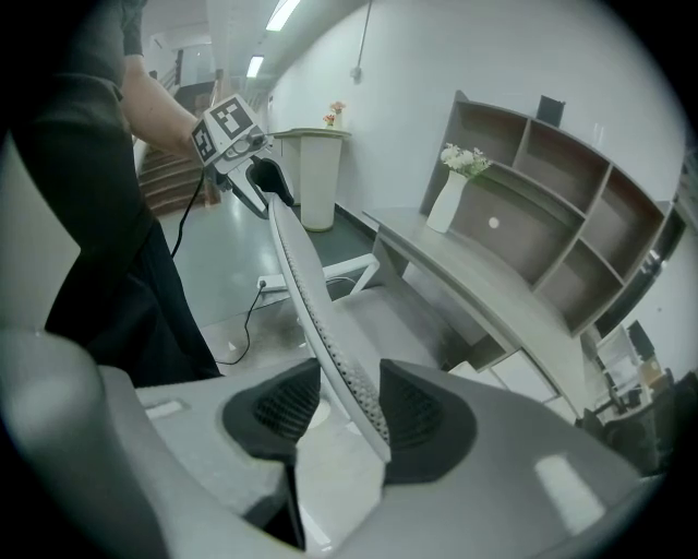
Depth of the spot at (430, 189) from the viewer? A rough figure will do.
I'd estimate 68 centimeters.

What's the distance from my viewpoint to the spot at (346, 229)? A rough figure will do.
It's about 146 centimeters away.

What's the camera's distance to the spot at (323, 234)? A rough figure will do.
That's 135 centimeters.

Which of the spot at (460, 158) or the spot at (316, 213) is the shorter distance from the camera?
The closer one is the spot at (460, 158).

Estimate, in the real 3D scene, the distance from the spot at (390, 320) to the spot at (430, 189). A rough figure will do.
I'd say 64 centimeters.

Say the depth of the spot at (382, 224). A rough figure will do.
Roughly 59 centimeters from the viewpoint.

